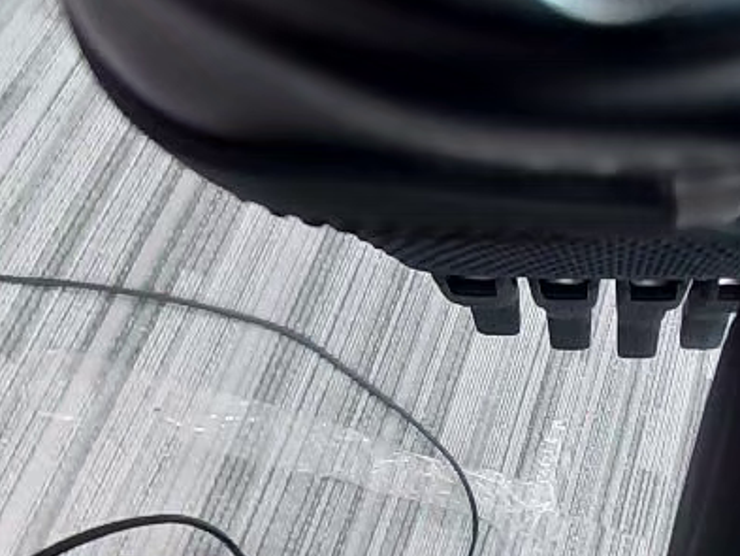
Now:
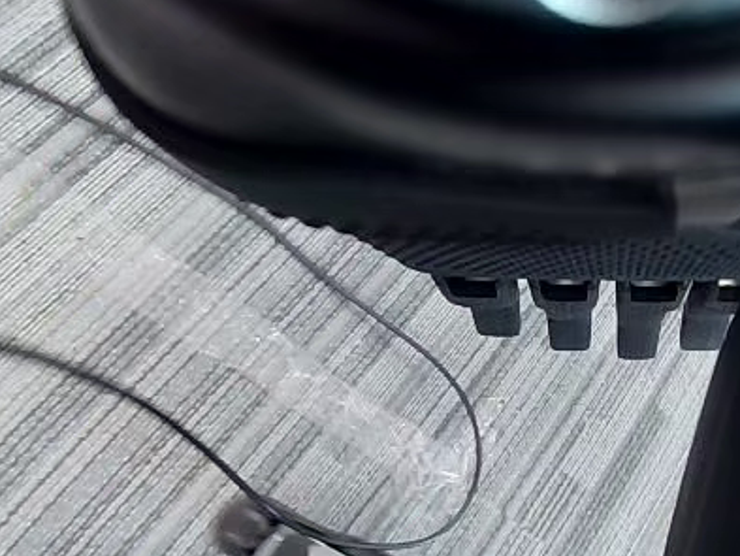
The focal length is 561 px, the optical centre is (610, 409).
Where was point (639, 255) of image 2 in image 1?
on the gripper
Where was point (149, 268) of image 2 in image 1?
[241, 419]
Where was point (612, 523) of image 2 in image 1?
hidden
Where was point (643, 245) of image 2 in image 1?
on the gripper
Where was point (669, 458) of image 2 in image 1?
out of view
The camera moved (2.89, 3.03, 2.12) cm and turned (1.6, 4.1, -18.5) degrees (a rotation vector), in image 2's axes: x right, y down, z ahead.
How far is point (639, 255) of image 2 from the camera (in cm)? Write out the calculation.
In image 1: it moves with the camera, so can't triangulate
Depth by eye ≈ 6.7 cm
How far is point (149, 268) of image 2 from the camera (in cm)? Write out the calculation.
In image 1: (241, 419)
Lens distortion: small
Corrected for the turn = (241, 419) rotated by (-1.6, -4.1, 18.5) degrees = (197, 305)
Shift in x = 197 − 149 = 48 px
Pixels from centre = 197 − 610 = -413 px
Depth = (focal length × move right − pixels from centre × move ahead) / shift = (561 × 2.89 − (-413) × 2.12) / 48 = (1621.29 − (-875.56)) / 48 = 2496.85 / 48 = 52.0 cm
